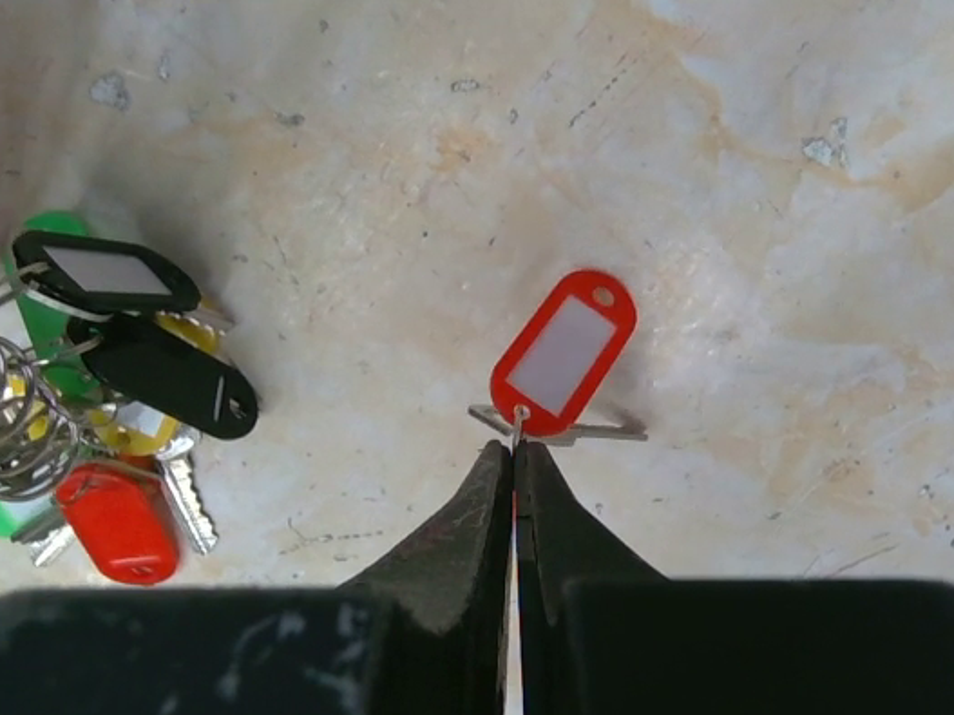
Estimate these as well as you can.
Q: Imagine someone sliding the silver key at column 178, row 469 over to the red-tagged key at column 563, row 352. Right or left, in the image?
A: right
Q: To reach the red-tagged key at column 563, row 352, which way would the black tag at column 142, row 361 need to slide across the image, right or left?
A: right
Q: From what you can see, is the red-tagged key at column 563, row 352 too wide to fit between fingers opened to 45 mm?
A: no
Q: For the black tag to reach the silver key at column 178, row 469, which vertical direction in the image does it need to move?
A: down
